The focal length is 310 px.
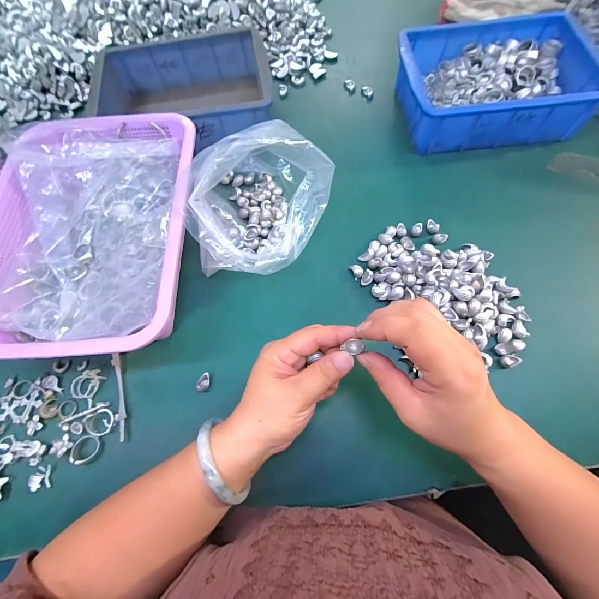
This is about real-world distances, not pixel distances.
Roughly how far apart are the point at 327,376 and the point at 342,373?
0.46 inches

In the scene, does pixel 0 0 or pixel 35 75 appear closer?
pixel 35 75

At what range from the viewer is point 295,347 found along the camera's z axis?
0.24 m

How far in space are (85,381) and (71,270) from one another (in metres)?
0.13

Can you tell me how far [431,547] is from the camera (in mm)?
205

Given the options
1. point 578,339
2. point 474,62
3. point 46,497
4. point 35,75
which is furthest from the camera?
point 35,75

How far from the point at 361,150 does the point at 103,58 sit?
0.41 m

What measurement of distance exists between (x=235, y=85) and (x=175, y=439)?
54.0 centimetres

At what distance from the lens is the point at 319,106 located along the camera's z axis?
1.638 feet

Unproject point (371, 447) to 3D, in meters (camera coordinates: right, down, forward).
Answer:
(0.073, 0.149, 0.309)

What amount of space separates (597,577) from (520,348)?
0.589ft

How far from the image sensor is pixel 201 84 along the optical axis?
505mm

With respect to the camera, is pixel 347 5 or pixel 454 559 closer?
pixel 454 559

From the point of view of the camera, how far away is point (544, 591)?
17.5 cm

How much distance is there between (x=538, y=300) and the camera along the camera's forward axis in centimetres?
34.6

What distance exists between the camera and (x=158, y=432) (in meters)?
0.32

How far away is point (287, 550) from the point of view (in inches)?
7.82

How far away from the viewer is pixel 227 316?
0.35 metres

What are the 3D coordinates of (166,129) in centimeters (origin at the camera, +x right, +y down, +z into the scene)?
(-16.9, -21.5, 38.7)

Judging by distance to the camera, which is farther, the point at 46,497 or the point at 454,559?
the point at 46,497

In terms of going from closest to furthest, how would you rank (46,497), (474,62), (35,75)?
(46,497), (474,62), (35,75)

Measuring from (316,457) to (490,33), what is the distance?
619 millimetres

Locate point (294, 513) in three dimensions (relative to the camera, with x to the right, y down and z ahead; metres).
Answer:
(-0.003, 0.161, 0.230)
